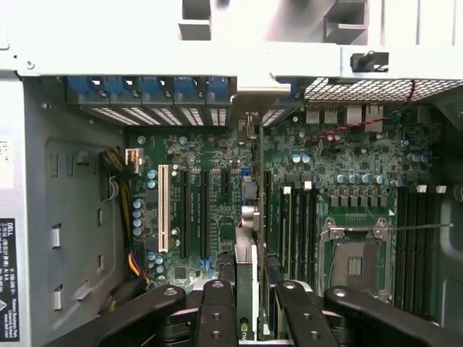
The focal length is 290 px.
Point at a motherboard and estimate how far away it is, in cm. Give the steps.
Location: (344, 189)
Edges: (133, 208), (434, 211)
Size in the image = √((434 − 133)² + (211 − 208)²) = 301 px
Real size ≈ 31.2 cm
Distance = focal length × real size ÷ size in the image = 290 × 31.2 ÷ 301 = 30.1 cm
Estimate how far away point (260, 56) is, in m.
0.14
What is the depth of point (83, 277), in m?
0.21
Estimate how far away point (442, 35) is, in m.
0.31
